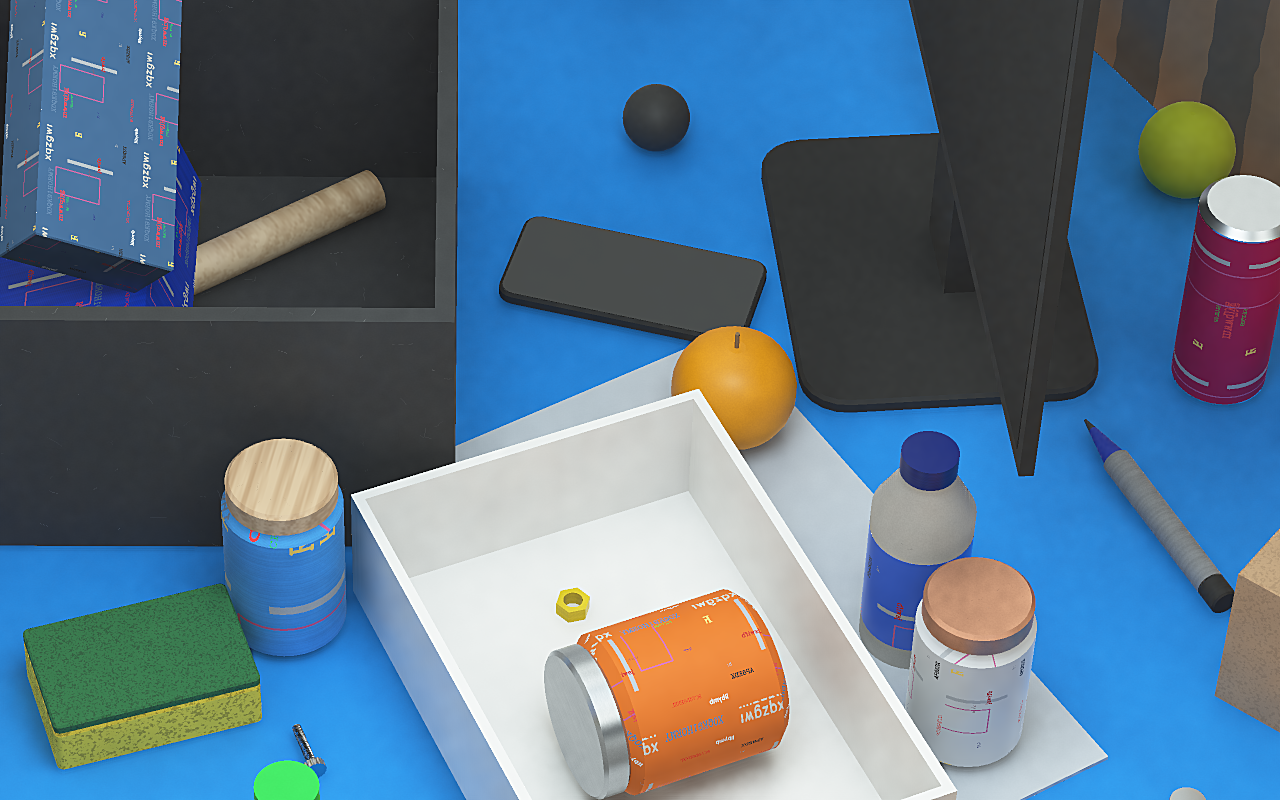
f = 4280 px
Need depth of the bolt seen at x=308, y=753 from the camera. Report lengths in metres. Roughly is fine. Return JSON.
=> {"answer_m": 2.2}
Which is closer to the camera if you compare the ball seen at x=1186, y=149 and the jar seen at x=972, y=660? Return JSON.
=> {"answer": "jar"}
So how far is the phone seen at x=630, y=280 from the bolt seen at x=308, y=753 (metres)? Roughly is fine. Return JSON.
=> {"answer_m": 0.4}
What depth does the camera see the surface at x=1022, y=28 at (metres)? Roughly is fine. Return JSON.
=> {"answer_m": 2.1}
For the log: distance between the surface at x=723, y=709 and the ball seen at x=1186, y=149 (metres)? Roughly is fine. Return JSON.
=> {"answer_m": 0.5}
Along the viewing direction, how far away is the surface at x=723, y=709 (metres)? Roughly is fine. Return JSON.
=> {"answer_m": 2.1}
If you stretched a string from the surface at x=1022, y=28 straight to the jar seen at x=972, y=660, how long would it be (metres)? Roughly is fine. Return JSON.
=> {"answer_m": 0.3}
